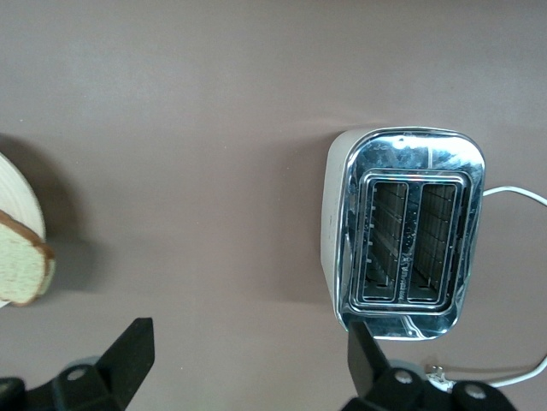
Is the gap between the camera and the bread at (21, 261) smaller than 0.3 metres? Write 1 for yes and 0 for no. 0
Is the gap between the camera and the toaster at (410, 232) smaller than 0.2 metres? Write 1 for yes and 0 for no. 0
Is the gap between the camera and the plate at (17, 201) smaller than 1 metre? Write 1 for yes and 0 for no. 1
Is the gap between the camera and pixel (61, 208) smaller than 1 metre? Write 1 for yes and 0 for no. 1
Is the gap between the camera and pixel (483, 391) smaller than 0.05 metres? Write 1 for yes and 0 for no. 0
